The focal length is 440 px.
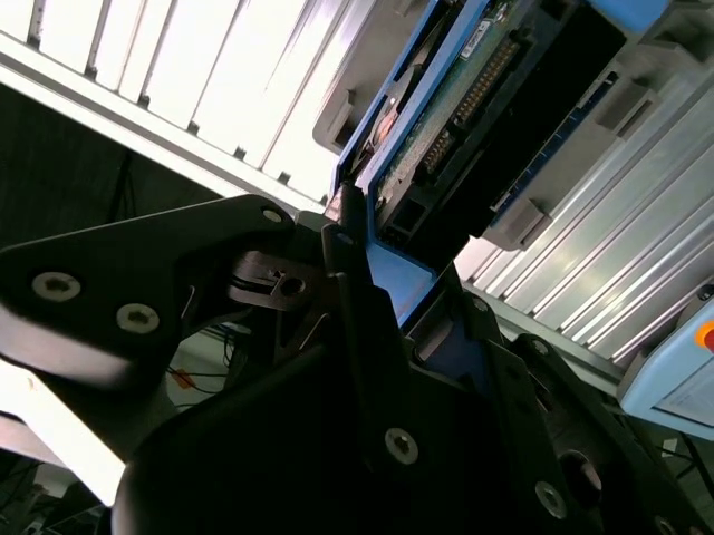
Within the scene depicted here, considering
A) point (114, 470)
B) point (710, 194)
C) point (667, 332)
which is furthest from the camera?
point (667, 332)

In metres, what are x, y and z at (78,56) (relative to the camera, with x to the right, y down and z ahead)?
(-0.200, -0.151, 0.316)

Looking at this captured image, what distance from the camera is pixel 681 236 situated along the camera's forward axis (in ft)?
1.30

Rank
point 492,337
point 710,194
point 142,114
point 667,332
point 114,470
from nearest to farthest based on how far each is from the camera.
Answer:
point 114,470
point 492,337
point 142,114
point 710,194
point 667,332

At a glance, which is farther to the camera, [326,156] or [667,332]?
[667,332]

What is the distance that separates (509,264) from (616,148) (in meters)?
0.13

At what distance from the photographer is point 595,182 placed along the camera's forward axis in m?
0.37

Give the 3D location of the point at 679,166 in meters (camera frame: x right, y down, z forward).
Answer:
(0.267, -0.081, 0.360)

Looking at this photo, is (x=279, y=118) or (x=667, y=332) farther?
(x=667, y=332)

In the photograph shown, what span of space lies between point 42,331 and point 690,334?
0.49m

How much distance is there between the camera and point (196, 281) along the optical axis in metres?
0.09

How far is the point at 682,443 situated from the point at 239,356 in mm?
1768

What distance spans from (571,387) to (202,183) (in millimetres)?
330

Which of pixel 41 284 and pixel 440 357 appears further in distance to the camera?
pixel 440 357

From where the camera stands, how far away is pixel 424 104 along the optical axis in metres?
0.14

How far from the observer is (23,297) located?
0.06 metres

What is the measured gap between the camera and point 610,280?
0.42m

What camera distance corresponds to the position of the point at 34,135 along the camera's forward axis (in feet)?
3.78

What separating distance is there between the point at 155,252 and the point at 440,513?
0.07 metres

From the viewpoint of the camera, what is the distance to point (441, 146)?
0.12m

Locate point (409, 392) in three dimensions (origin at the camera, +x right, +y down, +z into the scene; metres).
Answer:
(0.009, 0.022, 0.076)

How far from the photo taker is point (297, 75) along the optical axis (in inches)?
12.72
